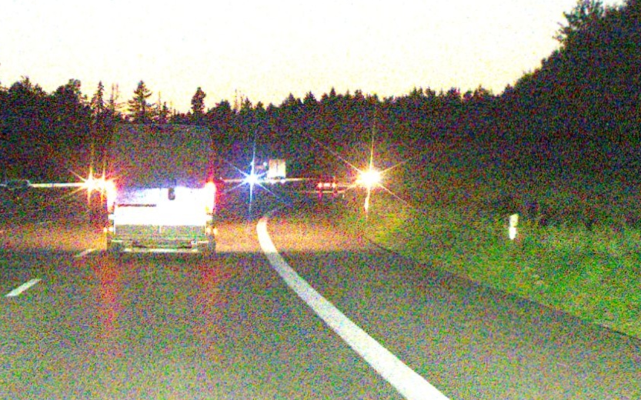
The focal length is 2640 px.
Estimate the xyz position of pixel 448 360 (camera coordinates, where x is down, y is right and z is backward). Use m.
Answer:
(1.34, 1.07, -22.28)

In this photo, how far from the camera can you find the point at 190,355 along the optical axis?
884 inches

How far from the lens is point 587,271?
1319 inches

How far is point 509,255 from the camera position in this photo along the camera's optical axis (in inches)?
1623

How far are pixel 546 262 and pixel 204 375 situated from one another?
59.0 feet

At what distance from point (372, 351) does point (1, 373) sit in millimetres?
4323

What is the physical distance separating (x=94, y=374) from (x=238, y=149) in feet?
87.0

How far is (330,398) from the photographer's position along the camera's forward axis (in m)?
18.3

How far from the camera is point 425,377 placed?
2035 cm

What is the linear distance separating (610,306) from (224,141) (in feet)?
56.8

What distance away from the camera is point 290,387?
19163mm

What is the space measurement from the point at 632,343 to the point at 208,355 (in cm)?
463

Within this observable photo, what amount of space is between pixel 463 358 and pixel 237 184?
2434 cm

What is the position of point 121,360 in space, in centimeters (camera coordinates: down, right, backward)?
(132, -164, -2169)

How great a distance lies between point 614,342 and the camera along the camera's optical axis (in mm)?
25005

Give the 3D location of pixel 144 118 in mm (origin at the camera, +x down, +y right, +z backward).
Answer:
(-1436, -3117, -46650)

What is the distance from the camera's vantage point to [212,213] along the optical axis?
153ft

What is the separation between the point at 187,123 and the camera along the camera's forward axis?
1838 inches
